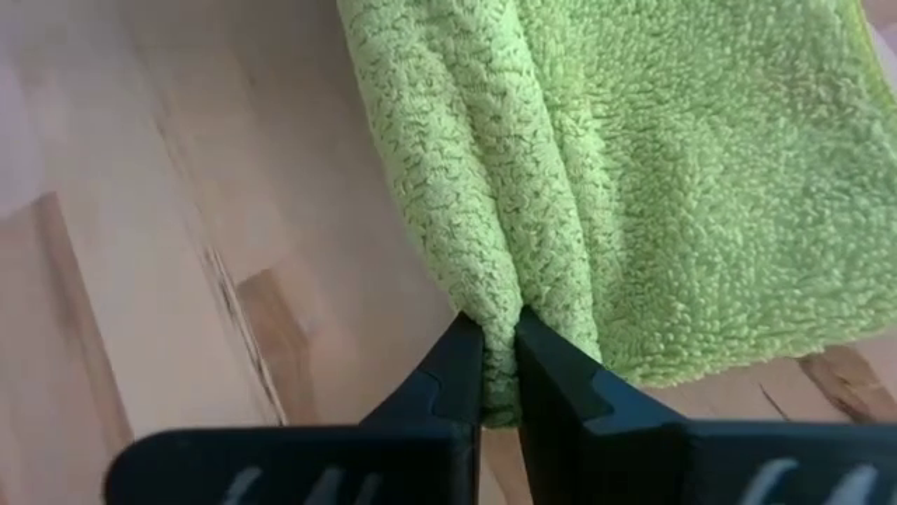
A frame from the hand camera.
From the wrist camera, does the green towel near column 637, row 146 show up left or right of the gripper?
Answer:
right
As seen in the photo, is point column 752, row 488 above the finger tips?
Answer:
no
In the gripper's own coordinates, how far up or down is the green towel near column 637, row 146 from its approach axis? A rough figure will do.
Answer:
4 centimeters up
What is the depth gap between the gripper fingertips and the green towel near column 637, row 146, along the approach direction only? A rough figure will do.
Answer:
2 centimeters
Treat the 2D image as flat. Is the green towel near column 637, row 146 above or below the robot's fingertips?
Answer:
above
